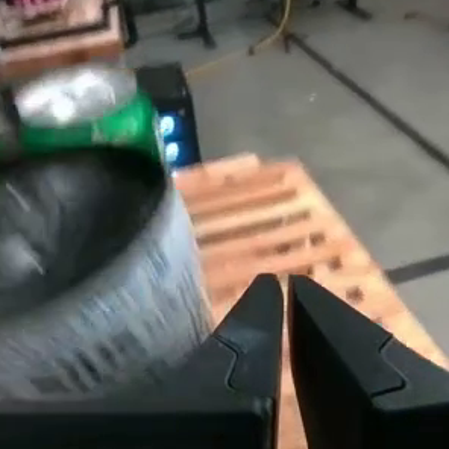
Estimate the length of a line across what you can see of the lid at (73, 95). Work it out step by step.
Physical size ~ 5.4 cm
Edge pixels: (17, 107), (136, 83)
Size in the image = sqrt((136 - 17)**2 + (107 - 83)**2) = 121 px
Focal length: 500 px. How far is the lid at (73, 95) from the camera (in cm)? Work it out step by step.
Distance from the camera = focal length * physical size / size in the image = 500 * 5.4 / 121 = 22.3 cm
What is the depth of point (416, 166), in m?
2.219
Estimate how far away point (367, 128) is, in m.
2.562
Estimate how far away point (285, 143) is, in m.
2.534
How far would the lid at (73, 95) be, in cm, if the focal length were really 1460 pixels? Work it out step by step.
Distance from the camera = focal length * physical size / size in the image = 1460 * 5.4 / 121 = 65.2 cm
